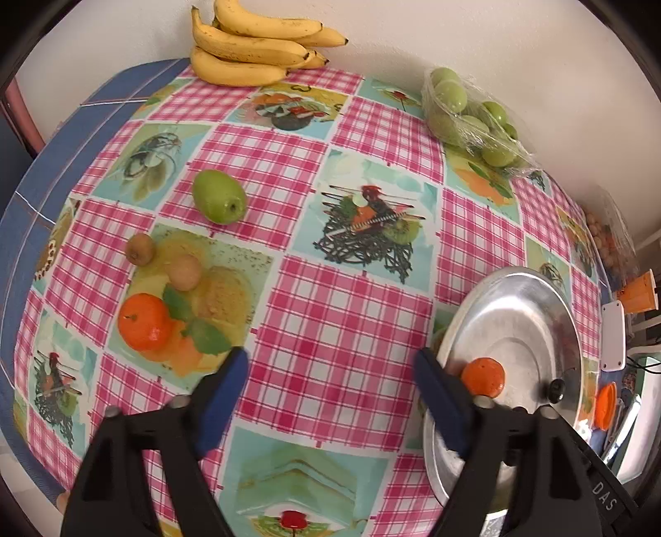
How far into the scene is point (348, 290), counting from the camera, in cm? ~18.7 centimeters.
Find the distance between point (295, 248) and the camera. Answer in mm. ~192 millimeters.
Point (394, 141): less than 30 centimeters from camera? Yes.
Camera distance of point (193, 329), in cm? ~16.2 centimeters.
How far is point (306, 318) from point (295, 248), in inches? ~2.1 inches.
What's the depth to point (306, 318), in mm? ~177 millimeters.
